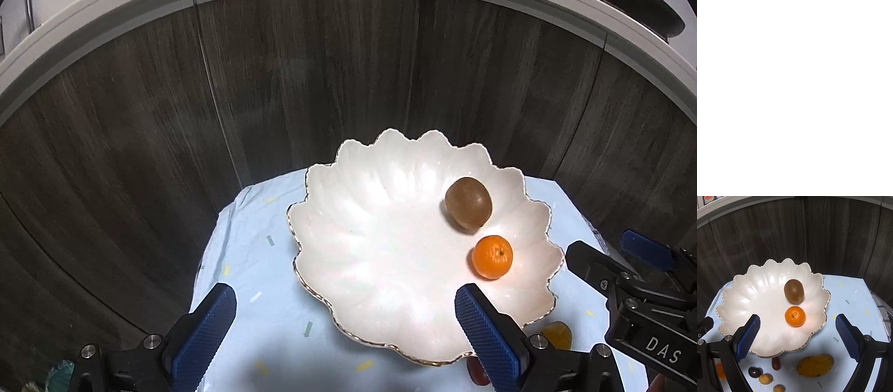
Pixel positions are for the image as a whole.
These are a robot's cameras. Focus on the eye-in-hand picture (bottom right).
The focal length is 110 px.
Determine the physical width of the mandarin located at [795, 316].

~4.8 cm.

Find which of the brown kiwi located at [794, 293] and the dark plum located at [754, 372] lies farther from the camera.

The brown kiwi.

